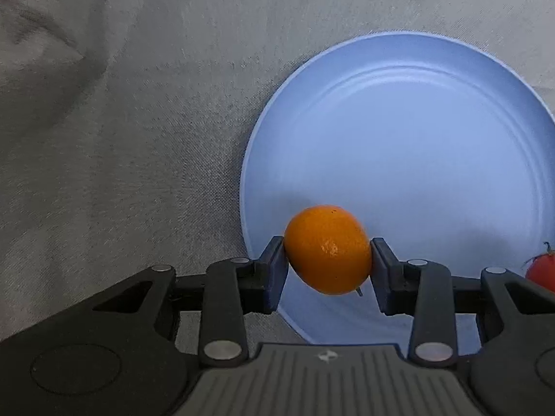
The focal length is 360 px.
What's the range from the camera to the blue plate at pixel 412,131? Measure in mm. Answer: 205 millimetres
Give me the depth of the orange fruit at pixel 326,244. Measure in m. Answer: 0.13 metres
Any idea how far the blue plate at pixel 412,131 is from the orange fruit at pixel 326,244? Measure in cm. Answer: 10 centimetres
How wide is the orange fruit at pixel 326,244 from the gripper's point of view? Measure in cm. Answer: 3 centimetres
